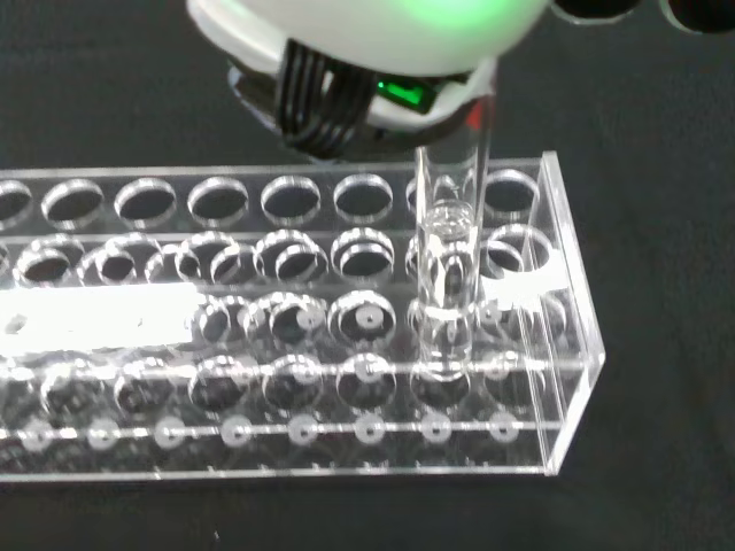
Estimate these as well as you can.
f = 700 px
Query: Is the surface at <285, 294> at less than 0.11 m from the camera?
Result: No
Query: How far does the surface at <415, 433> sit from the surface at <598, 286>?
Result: 103 mm
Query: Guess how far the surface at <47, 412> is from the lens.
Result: 240 mm
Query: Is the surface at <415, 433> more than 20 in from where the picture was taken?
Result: No
